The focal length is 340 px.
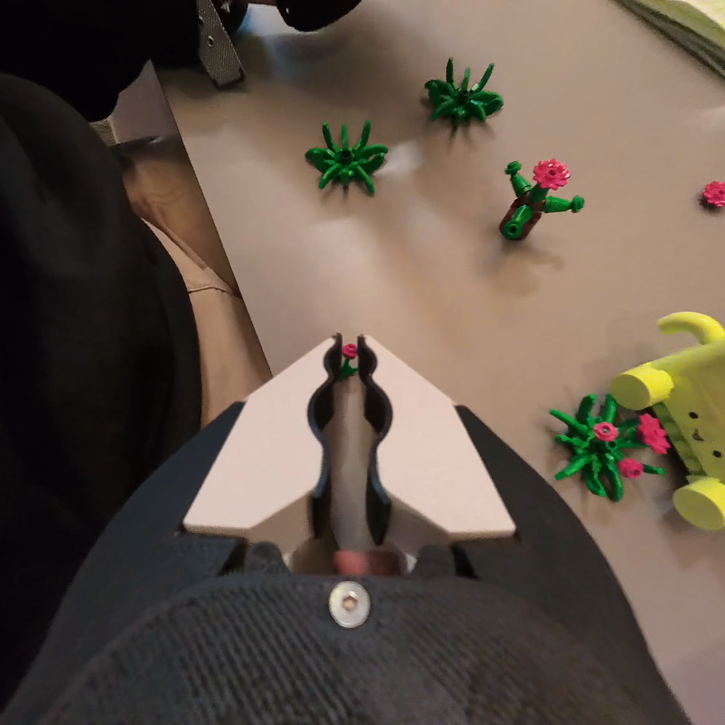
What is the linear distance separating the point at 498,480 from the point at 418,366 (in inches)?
3.79

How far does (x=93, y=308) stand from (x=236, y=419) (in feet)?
0.366

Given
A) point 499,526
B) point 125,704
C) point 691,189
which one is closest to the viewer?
point 125,704

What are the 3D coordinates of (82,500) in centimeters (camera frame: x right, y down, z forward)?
(-11.4, 5.6, 13.4)

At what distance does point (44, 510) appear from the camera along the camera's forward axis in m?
0.123

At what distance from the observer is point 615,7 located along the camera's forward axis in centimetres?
22.5

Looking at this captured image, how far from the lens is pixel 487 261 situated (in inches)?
7.13

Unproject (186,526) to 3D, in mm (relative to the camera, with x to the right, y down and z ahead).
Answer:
(-33, 31, 62)

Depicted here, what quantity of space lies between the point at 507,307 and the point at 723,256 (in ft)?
0.371

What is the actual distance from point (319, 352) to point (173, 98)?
211mm

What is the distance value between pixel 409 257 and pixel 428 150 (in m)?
0.070

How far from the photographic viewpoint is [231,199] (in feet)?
0.628

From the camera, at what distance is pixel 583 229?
18.5cm

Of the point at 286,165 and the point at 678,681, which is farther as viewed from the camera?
the point at 286,165

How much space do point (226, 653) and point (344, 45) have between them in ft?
0.975

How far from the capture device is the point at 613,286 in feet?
0.580

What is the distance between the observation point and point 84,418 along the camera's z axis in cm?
13.6

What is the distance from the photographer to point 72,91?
22.0 centimetres

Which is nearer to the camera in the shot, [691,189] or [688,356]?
[688,356]

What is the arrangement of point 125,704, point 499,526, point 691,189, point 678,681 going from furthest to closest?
point 691,189
point 678,681
point 499,526
point 125,704

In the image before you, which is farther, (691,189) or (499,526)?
(691,189)

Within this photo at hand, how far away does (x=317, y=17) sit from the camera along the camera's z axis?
0.187 m

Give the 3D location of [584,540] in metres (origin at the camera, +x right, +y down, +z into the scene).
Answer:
(0.040, 0.033, 0.063)
